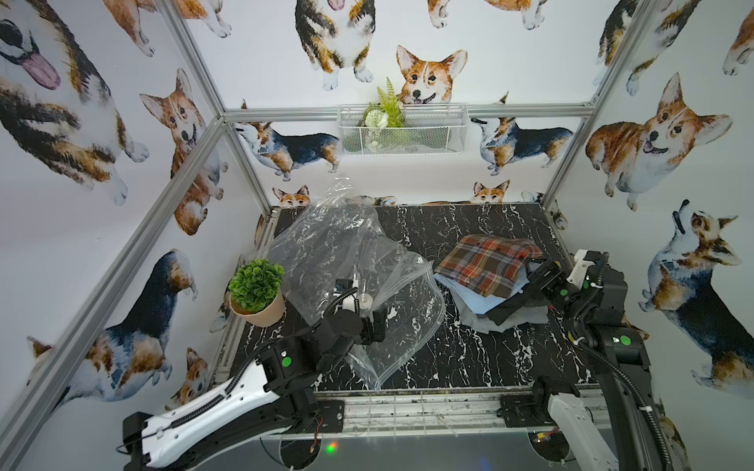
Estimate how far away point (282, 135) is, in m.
1.016
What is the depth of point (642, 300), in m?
0.807
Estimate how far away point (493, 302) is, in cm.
84.3
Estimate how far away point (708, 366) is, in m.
0.638
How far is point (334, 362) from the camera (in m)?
0.537
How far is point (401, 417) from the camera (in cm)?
76.0
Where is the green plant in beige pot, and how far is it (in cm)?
(257, 297), 82.5 cm
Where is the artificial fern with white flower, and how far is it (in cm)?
(388, 113), 83.3 cm
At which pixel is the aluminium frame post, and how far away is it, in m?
(632, 28), 0.785 m
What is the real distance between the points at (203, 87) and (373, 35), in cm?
51.2
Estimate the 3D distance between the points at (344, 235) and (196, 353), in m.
0.589
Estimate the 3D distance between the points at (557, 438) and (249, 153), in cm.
127.9
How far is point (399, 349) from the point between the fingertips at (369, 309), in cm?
22.5
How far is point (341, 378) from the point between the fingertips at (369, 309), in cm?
25.3
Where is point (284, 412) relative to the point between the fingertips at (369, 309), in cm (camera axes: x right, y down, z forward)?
-17.1, 19.2, -10.5
